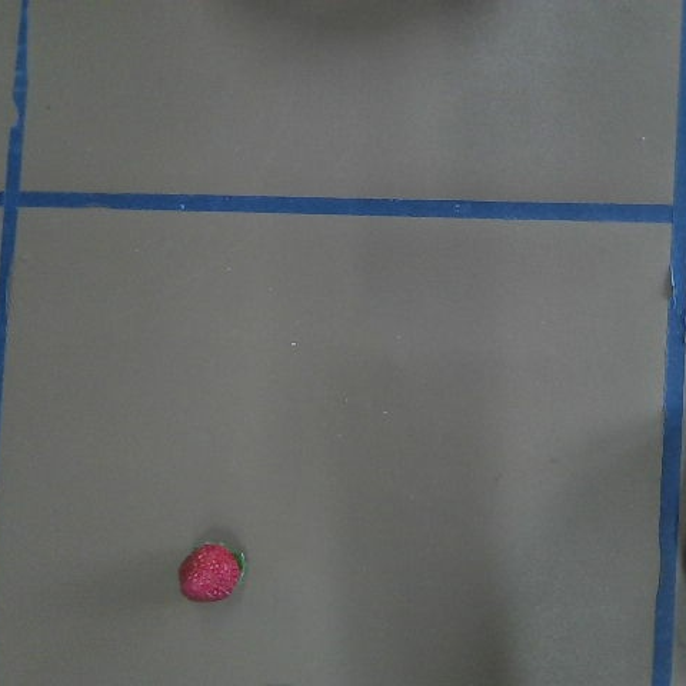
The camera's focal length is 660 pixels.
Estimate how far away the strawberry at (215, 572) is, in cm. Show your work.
Physical size ≈ 3.3 cm
Endpoints: (179, 572), (242, 572)
Size in pixels = 242 - 179 = 63 px
Depth = focal length · physical size / size in pixels = 660 · 3.3 / 63 = 34.6 cm
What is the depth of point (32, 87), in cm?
40.8
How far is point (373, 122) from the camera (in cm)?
38.1
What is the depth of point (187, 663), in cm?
38.2
